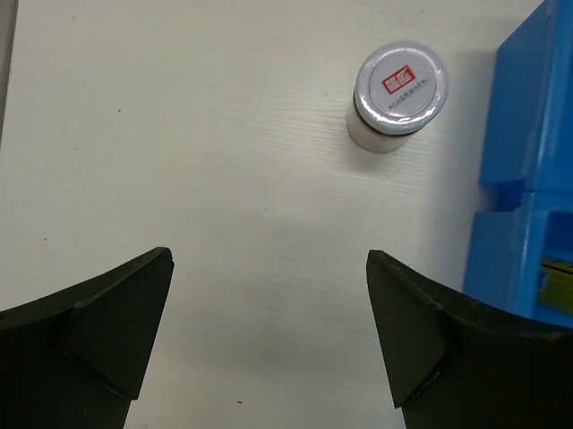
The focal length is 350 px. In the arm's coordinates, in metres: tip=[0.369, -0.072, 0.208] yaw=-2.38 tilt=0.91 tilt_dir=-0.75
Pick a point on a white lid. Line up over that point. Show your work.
White lid: pixel (400, 89)
Going straight down, the gripper lands at: (292, 240)
Offset right in the image ≈ 0.079 m
Offset up in the image ≈ 0.106 m
Image right, in the arm's axes = (cos(yaw), sin(yaw)) = (cos(-2.38), sin(-2.38)) = (-0.724, -0.690)
Image up, in the arm's axes = (-sin(yaw), cos(yaw)) = (0.690, -0.724)
Move = offset right · image right + offset up · image up = 0.079 · (-0.724, -0.690) + 0.106 · (0.690, -0.724) = (0.016, -0.131) m
New position = tip + move = (0.369, -0.072) + (0.016, -0.131) = (0.385, -0.203) m
Length of the move = √(0.016² + (-0.131)²) = 0.132 m
Lined up already (within 0.02 m)? 0.132 ≥ 0.02, so no
